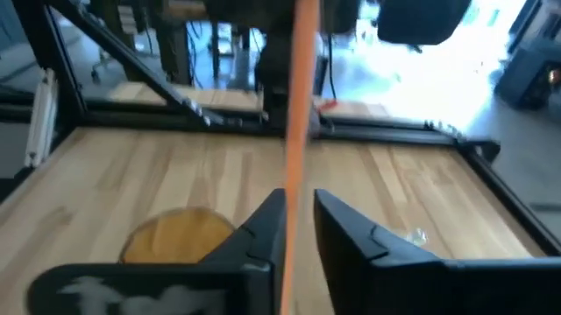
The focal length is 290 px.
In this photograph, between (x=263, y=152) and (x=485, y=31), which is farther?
(x=485, y=31)

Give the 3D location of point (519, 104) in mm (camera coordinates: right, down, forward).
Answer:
(2219, -472, 2608)

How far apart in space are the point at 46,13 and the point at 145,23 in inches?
47.74

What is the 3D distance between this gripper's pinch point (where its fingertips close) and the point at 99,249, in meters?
0.322

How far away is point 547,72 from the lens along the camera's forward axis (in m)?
2.408

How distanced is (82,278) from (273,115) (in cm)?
49.0

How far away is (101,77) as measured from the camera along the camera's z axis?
7.643ft

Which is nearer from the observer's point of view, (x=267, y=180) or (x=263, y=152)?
(x=267, y=180)

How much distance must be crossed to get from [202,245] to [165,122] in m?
0.337

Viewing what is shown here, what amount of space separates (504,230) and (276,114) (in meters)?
0.391

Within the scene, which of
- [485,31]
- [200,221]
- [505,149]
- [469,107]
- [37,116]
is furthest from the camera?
[485,31]

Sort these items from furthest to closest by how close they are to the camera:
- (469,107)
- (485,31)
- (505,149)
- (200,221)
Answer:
(485,31), (469,107), (505,149), (200,221)

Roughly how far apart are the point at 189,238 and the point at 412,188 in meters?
0.367

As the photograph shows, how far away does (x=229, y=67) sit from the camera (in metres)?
2.467

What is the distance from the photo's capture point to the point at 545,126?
2.452m

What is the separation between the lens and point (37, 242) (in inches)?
12.90

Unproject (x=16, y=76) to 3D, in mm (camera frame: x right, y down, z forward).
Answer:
(-2064, -627, 2244)

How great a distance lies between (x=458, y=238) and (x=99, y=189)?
50.3 centimetres

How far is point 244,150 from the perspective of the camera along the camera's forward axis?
50.3cm

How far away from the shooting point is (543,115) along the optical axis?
262.3 cm

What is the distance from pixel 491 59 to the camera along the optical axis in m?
3.414

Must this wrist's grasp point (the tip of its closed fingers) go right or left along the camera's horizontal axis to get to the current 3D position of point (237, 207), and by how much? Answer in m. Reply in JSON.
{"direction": "left", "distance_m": 0.066}

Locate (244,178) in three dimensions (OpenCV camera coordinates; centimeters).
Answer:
(-5.2, 3.6, 44.7)

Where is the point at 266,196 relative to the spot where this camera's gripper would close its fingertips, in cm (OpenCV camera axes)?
(-2.8, 4.1, 31.2)

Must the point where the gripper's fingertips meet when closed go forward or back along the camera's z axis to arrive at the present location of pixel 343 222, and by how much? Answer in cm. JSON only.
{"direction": "back", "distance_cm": 3.1}

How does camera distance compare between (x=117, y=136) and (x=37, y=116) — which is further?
(x=117, y=136)

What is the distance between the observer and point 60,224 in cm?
35.0
